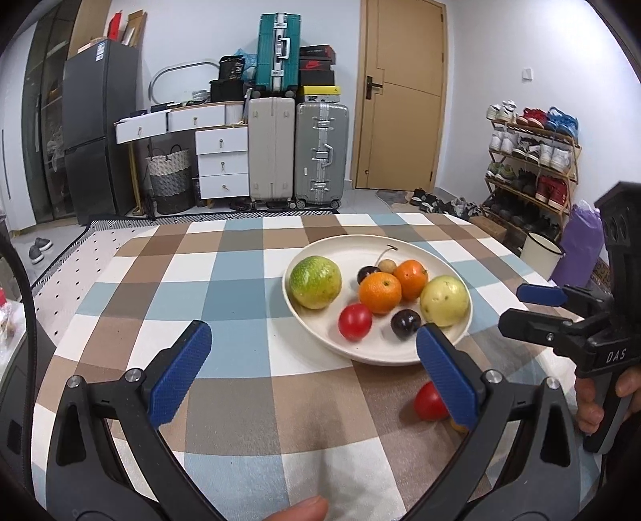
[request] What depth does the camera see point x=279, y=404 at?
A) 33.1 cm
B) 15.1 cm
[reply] B) 15.1 cm
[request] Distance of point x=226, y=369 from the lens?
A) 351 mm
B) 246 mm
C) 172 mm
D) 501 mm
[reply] C) 172 mm
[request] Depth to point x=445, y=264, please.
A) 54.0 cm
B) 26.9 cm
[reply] B) 26.9 cm
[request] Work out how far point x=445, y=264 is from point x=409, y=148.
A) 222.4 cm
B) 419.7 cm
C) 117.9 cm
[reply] A) 222.4 cm
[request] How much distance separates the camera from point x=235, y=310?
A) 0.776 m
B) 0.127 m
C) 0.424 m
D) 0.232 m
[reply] D) 0.232 m
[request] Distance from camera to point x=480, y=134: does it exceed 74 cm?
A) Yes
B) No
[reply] A) Yes
